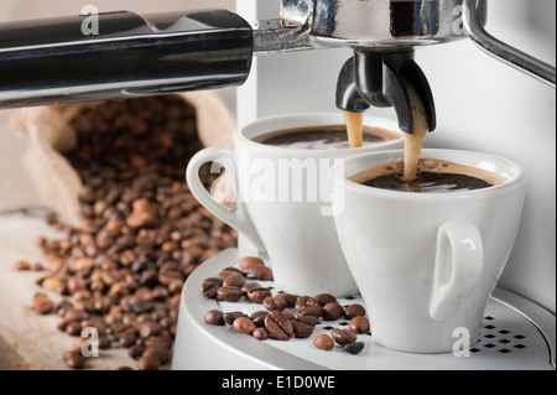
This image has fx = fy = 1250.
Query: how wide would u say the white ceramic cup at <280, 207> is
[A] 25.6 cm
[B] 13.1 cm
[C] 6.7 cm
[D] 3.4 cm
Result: [C] 6.7 cm
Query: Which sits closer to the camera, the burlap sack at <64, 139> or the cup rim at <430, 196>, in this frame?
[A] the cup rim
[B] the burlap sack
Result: [A] the cup rim
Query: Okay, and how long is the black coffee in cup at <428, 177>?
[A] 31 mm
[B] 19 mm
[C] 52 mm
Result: [C] 52 mm
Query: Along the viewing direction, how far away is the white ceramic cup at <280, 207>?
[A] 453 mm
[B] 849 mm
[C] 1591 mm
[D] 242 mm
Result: [A] 453 mm
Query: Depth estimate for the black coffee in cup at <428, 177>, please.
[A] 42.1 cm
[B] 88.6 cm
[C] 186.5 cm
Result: [A] 42.1 cm
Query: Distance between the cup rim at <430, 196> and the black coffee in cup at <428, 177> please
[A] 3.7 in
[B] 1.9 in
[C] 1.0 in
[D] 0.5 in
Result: [C] 1.0 in
